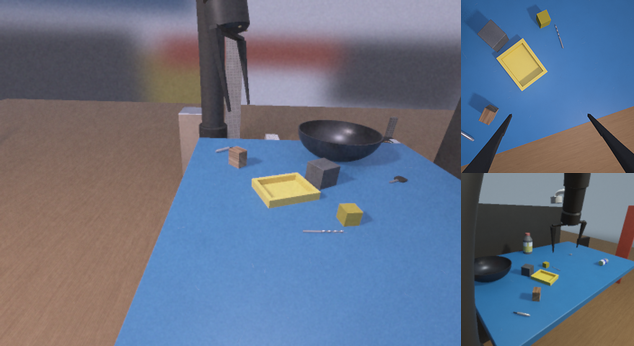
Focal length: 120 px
The camera's distance to the tray seen at (522, 64) comes out to 308 mm.
The actual distance between the block seen at (488, 114) and pixel (500, 83) is close to 83 mm.
Measured in 3D, the distance from the tray seen at (522, 64) to pixel (530, 41) is 63 mm.
